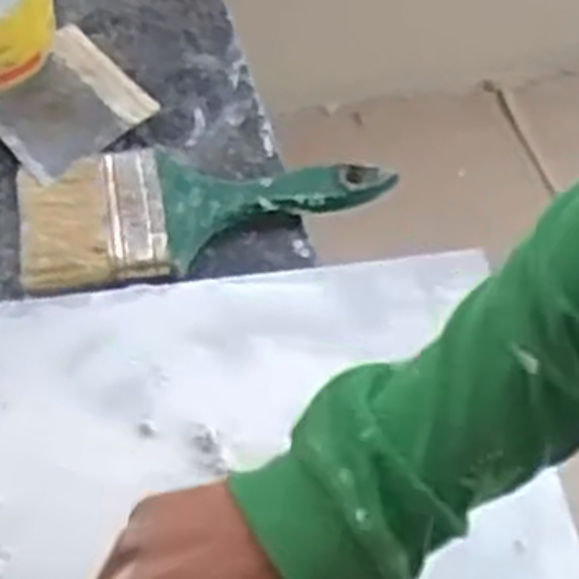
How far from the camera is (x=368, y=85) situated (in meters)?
1.883

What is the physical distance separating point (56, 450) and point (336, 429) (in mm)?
231

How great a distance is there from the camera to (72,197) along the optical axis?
0.692 meters

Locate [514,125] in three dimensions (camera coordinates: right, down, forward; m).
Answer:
(0.370, -0.272, 1.866)

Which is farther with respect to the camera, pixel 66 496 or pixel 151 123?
pixel 151 123

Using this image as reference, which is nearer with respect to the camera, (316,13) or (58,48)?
(58,48)

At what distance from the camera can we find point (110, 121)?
0.737m

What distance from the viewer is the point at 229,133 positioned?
29.78 inches

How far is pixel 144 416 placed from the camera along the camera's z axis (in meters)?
0.624

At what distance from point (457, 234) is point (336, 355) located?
4.035 ft

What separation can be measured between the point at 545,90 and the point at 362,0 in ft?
1.244

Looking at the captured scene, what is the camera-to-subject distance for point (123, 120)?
739 millimetres

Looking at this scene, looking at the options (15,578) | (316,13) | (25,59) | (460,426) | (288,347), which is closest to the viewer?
(460,426)

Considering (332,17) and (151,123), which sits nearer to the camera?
(151,123)

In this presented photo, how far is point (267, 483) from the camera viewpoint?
439 millimetres

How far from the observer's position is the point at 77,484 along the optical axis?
0.597 metres

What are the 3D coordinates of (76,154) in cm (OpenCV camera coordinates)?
(-13.9, -8.8, 71.5)

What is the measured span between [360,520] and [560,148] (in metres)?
1.579

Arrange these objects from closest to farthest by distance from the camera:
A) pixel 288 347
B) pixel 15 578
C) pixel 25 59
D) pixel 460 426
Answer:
pixel 460 426 → pixel 15 578 → pixel 288 347 → pixel 25 59

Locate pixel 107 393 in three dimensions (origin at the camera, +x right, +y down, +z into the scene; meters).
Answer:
(-0.103, 0.059, 0.631)

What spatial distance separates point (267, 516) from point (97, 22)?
1.630 feet

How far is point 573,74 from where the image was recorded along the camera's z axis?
6.174ft

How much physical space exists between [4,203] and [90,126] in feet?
0.252
